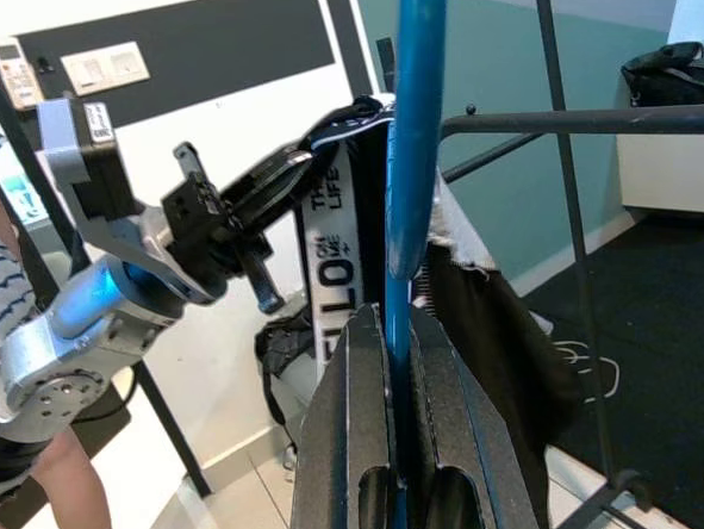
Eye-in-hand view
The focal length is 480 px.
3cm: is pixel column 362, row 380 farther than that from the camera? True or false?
True.
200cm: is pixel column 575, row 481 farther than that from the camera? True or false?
False.
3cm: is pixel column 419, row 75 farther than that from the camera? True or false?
True.
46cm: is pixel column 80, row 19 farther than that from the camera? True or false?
True.
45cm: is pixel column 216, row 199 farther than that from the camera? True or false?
False.
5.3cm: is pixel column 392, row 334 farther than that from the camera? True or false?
True.
